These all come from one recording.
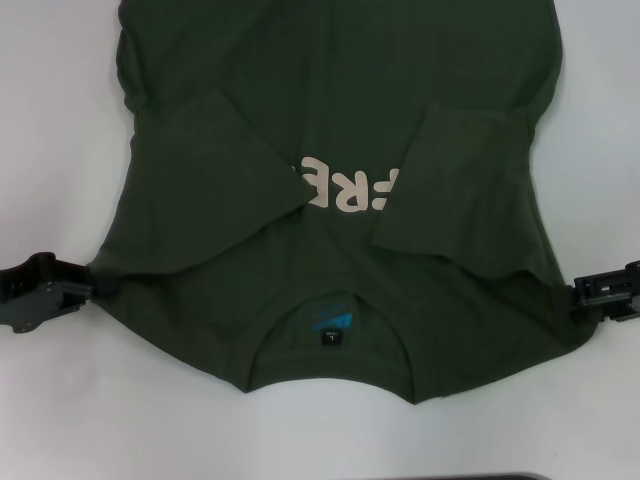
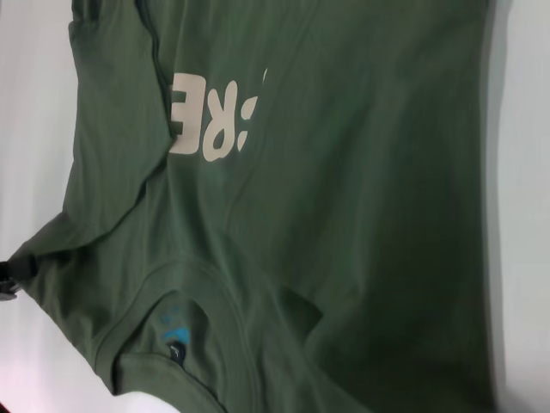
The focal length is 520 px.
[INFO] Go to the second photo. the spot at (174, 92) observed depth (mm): 370
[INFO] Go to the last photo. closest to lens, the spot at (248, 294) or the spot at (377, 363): spot at (377, 363)
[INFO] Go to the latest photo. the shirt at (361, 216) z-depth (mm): 231
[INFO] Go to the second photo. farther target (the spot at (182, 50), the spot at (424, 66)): spot at (182, 50)
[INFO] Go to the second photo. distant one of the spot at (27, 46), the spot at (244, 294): spot at (27, 46)
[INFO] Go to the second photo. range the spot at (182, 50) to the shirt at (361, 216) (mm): 202
